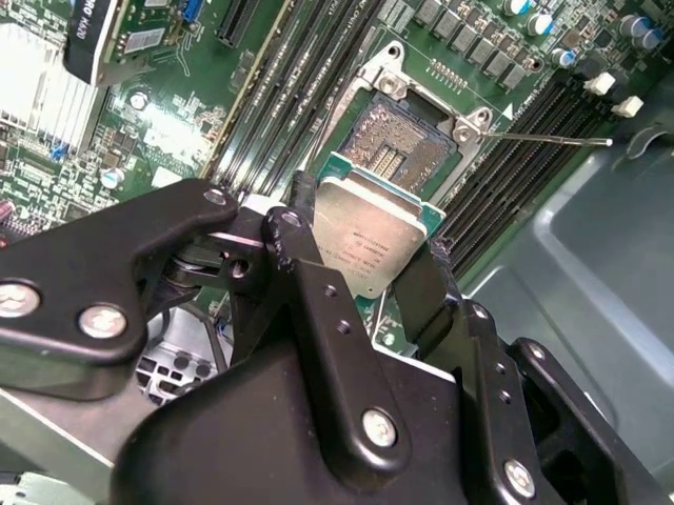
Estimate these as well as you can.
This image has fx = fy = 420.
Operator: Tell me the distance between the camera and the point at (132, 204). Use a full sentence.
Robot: The distance from the camera to the point at (132, 204) is 8.7 centimetres.
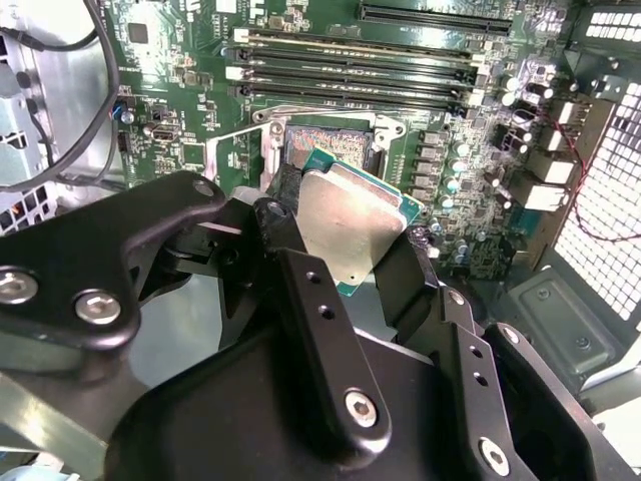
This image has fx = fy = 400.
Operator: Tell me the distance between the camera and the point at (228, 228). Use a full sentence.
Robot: The distance from the camera to the point at (228, 228) is 11.2 centimetres.
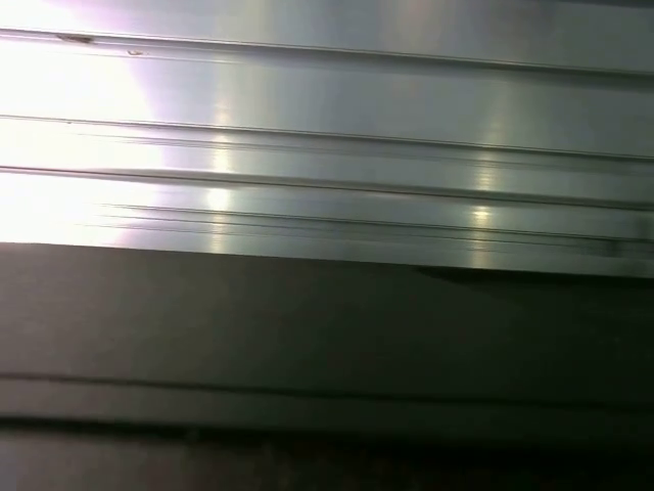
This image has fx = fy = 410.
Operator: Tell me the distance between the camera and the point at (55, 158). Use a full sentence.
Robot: The distance from the camera to the point at (55, 158) is 22.3 centimetres.
